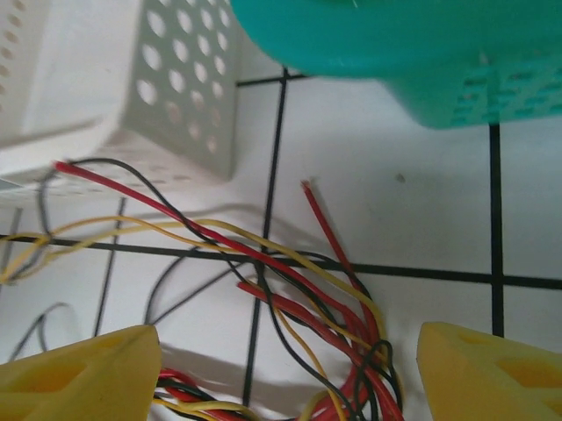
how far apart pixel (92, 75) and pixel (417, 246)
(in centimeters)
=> Around 24.9 centimeters.
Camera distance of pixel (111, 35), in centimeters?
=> It's 25.4 centimeters away.
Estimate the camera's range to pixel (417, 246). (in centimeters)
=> The depth is 14.5 centimeters.
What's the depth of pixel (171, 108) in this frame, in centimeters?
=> 13.6 centimeters or so.
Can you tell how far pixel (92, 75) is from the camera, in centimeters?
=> About 25.0 centimeters.
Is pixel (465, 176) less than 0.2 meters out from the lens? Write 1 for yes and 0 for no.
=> 1
